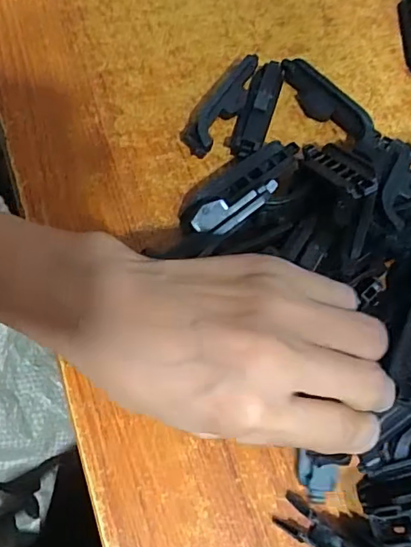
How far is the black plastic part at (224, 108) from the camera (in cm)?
29.6
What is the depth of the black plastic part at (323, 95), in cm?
30.1
